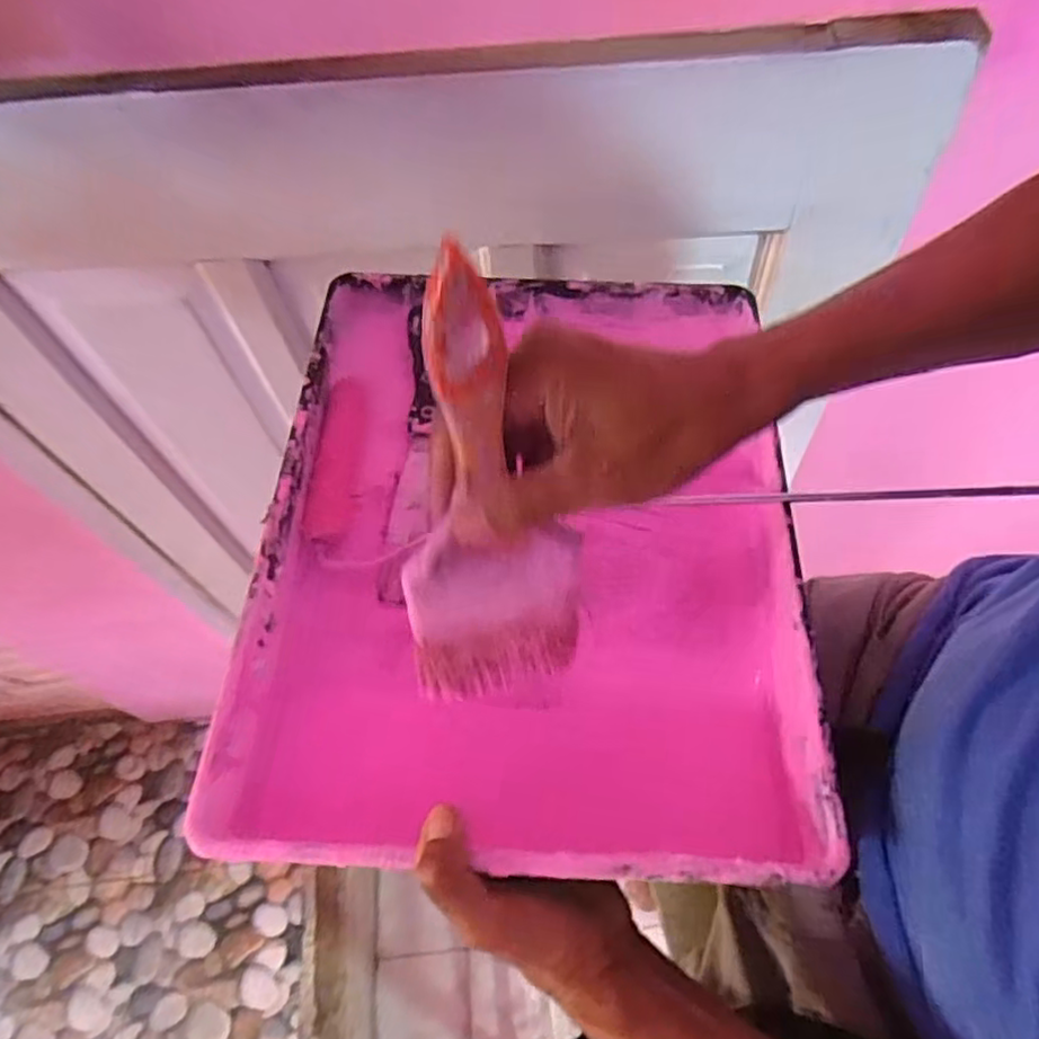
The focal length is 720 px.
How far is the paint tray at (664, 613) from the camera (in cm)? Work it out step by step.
Opposite edges: (182, 825), (844, 825)
Physical size ≈ 38.3 cm
Apparent size = 844 - 182 = 662 px
Distance from the camera = focal length × physical size / apparent size = 720 × 38.3 / 662 = 41.7 cm
